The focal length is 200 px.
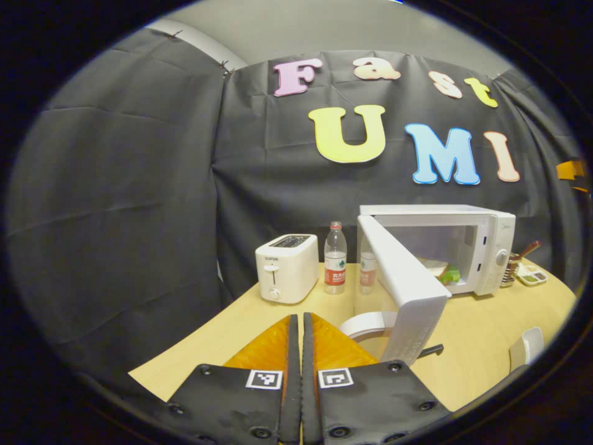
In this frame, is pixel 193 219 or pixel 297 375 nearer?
pixel 297 375

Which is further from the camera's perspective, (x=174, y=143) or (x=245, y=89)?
(x=245, y=89)

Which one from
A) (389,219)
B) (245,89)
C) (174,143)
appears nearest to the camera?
(389,219)

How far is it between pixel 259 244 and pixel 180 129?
724 millimetres

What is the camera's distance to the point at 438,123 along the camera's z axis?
65.0 cm

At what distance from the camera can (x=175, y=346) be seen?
284mm

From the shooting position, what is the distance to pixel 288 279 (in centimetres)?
49.2

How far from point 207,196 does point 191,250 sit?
0.946 feet

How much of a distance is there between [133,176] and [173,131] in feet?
0.98

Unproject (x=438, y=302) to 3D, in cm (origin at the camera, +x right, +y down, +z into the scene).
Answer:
(8.9, 5.6, 9.1)

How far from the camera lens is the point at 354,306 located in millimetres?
465

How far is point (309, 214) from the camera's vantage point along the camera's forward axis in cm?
82.1

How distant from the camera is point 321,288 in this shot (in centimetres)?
60.1

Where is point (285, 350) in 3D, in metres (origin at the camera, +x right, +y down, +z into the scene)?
(-0.007, 0.081, 0.089)

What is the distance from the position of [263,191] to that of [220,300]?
25.10 inches

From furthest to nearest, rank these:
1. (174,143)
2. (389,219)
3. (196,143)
1. (196,143)
2. (174,143)
3. (389,219)

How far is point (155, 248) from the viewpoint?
0.60 m

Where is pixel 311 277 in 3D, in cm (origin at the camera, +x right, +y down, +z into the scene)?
(4.4, 19.0, 58.1)

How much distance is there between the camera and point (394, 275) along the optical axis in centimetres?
12.9

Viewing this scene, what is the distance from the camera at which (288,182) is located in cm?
82.8

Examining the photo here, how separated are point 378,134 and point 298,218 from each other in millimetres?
553

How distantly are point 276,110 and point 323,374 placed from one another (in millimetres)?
1059

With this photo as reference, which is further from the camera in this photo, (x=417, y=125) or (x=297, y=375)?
(x=417, y=125)
